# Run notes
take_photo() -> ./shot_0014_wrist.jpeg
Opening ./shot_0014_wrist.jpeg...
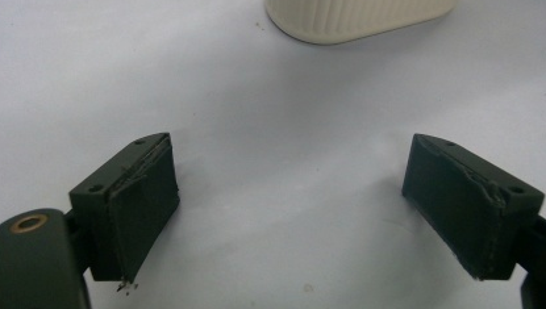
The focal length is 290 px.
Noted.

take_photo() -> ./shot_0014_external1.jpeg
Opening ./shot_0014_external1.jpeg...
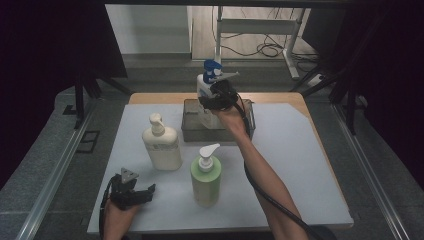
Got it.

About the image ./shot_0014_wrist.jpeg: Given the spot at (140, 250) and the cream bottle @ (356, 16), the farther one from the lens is the cream bottle @ (356, 16).
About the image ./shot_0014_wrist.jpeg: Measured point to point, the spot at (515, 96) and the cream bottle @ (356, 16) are 3.0 inches apart.
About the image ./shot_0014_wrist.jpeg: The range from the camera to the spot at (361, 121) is 4.5 inches.
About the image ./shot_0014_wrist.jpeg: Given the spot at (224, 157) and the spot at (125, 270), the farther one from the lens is the spot at (224, 157).
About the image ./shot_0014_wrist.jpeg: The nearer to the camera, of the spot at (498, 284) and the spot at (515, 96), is the spot at (498, 284).
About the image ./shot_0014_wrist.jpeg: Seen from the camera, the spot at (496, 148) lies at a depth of 4.4 inches.
